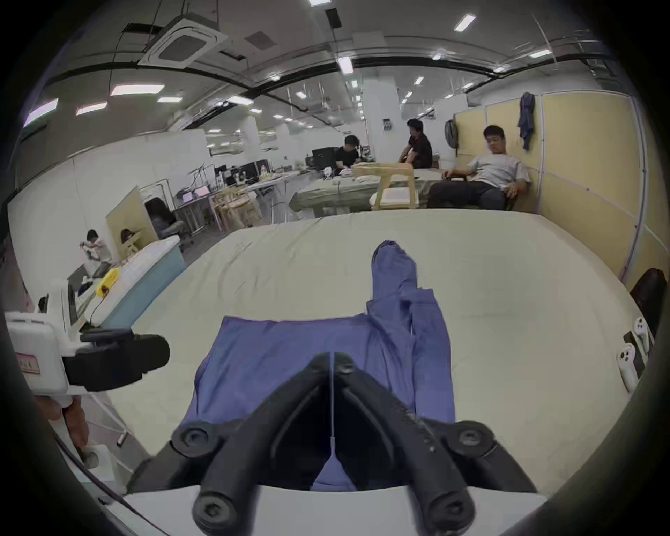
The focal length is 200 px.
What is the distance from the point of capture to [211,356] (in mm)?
374

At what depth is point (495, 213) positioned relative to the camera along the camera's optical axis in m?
0.810

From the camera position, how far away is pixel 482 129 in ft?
5.027

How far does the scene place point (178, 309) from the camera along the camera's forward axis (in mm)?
543

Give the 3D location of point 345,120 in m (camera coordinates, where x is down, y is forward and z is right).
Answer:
(-5.350, 5.851, 0.359)

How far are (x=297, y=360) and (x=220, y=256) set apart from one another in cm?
74.7

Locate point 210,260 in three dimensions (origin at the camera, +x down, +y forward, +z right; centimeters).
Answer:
(-4.1, 84.7, -61.1)

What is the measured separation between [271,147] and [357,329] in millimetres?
7988

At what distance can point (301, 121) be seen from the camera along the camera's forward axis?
5953 mm

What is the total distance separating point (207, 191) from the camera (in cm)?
303.9

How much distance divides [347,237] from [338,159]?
2.739 metres

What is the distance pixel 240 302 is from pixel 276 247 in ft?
1.125

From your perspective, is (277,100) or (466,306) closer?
(466,306)

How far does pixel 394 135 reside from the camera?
5.051 metres

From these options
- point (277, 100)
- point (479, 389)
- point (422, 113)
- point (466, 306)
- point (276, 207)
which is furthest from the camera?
point (277, 100)

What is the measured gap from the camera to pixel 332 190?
6.183ft

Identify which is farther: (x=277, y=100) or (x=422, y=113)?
(x=277, y=100)
